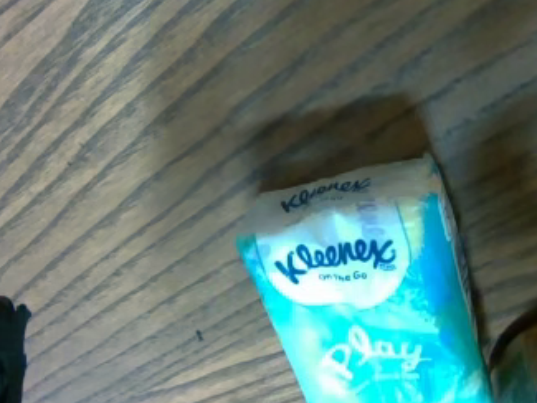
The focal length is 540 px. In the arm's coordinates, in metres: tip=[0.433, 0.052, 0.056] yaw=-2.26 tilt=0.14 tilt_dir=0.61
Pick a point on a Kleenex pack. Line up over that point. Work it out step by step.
Kleenex pack: at (351, 243)
Spot straight below the gripper: (325, 218)
Gap right in the image ≈ 0.007 m
Gap up in the image ≈ -0.005 m
Image right, in the arm's axes = (cos(yaw), sin(yaw)) = (cos(-2.26), sin(-2.26)) = (-0.636, -0.772)
Image up, in the arm's axes = (-sin(yaw), cos(yaw)) = (0.772, -0.636)
Move = gap right * image right + gap up * image up = 0.007 * (-0.636, -0.772) + (-0.005) * (0.772, -0.636) = (-0.008, -0.002) m
Goal = tip + move = (0.433, 0.052) + (-0.008, -0.002) = (0.425, 0.050) m
Distance to move = sqrt((-0.008)^2 + (-0.002)^2) = 0.008 m
Already lined up (within 0.02 m)? 0.008 < 0.02, so yes
